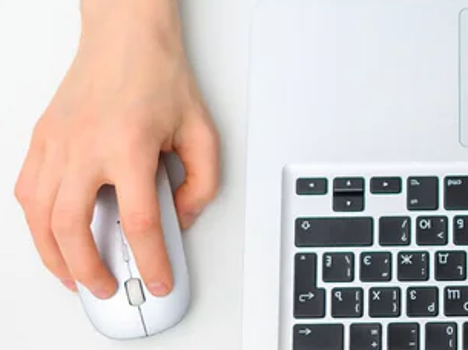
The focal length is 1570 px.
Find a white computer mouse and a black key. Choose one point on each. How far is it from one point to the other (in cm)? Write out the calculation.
White computer mouse: pixel (128, 277), depth ~ 78.3 cm
Black key: pixel (333, 232), depth ~ 77.9 cm
Offset across the image ~ 10.5 cm
Depth offset = 78.3 - 77.9 = 0.4 cm
Distance = sqrt(offset across the image**2 + depth offset**2) = sqrt(10.5**2 + 0.4**2) = 10.5 cm
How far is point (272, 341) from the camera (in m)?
0.771
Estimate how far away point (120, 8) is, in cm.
83.9
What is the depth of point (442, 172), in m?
0.793
